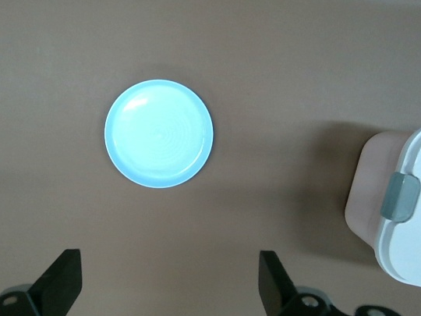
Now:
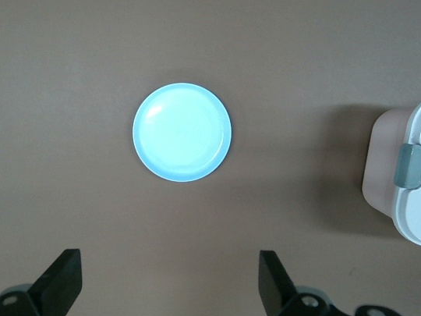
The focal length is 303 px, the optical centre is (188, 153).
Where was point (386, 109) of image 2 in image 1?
[378, 131]
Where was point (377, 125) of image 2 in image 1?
[368, 146]
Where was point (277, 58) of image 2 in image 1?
[270, 64]
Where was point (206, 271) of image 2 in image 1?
[172, 284]
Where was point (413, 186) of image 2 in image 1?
[401, 219]
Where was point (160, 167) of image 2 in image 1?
[131, 169]
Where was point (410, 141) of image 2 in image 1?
[402, 170]
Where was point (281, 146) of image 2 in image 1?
[265, 159]
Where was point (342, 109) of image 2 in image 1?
[333, 126]
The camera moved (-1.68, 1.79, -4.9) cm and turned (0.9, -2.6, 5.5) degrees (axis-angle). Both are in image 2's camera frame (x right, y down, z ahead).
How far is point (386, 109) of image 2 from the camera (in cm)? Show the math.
In image 1: (378, 131)
Lens distortion: small
With the camera's turn undone = (378, 131) rotated by (-0.9, 2.6, -5.5) degrees = (395, 116)
Shift in x = 395 - 386 = 9 px, too small to triangulate
Estimated depth ≈ 58.2 cm
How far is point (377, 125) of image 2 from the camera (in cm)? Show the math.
In image 1: (368, 146)
Lens distortion: small
With the camera's turn undone = (368, 146) rotated by (-0.9, 2.6, -5.5) degrees = (386, 132)
Shift in x = 386 - 377 = 9 px, too small to triangulate
Estimated depth ≈ 55.8 cm
